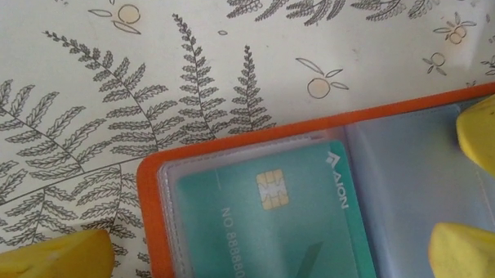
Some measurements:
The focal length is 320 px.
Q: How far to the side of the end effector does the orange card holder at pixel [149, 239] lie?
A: Left by 3.7 centimetres.
